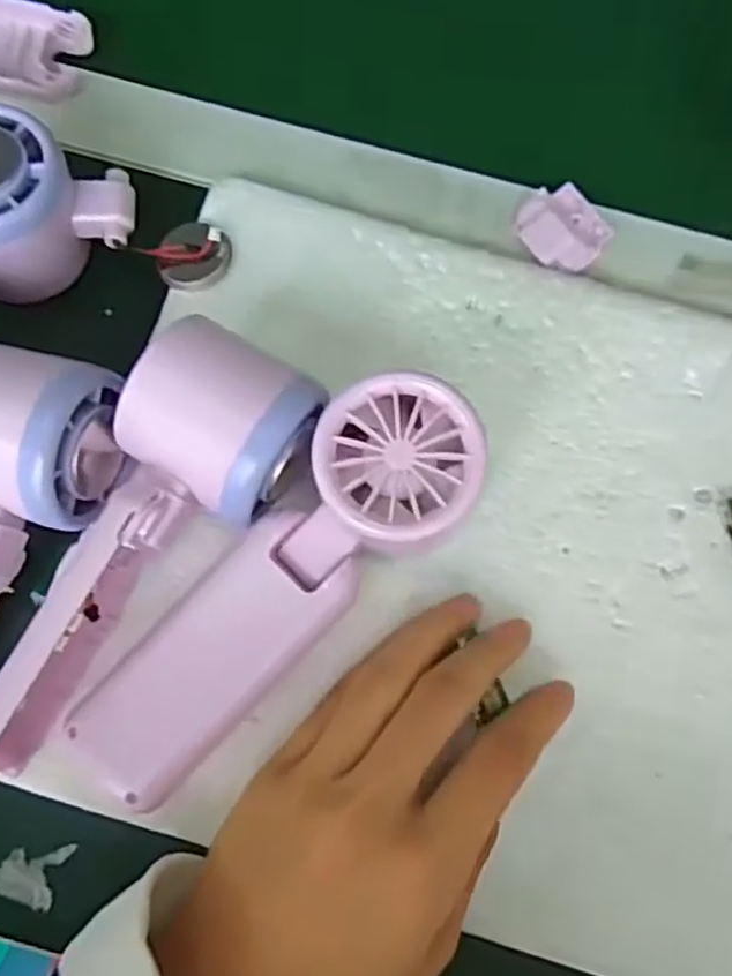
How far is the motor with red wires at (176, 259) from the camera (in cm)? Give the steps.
Endpoints: (122, 249), (231, 254)
Real size ≈ 4.4 cm
Size in pixels = √((231 - 122)² + (254 - 249)²) = 109 px
Focal length ≈ 810 px
Depth = focal length × real size / size in pixels = 810 × 4.4 / 109 = 32.7 cm
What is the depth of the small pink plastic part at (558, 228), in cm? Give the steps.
Endpoints: (530, 196), (594, 262)
Real size ≈ 3.9 cm
Size in pixels = √((594 - 530)² + (262 - 196)²) = 92 px
Depth = focal length × real size / size in pixels = 810 × 3.9 / 92 = 34.3 cm
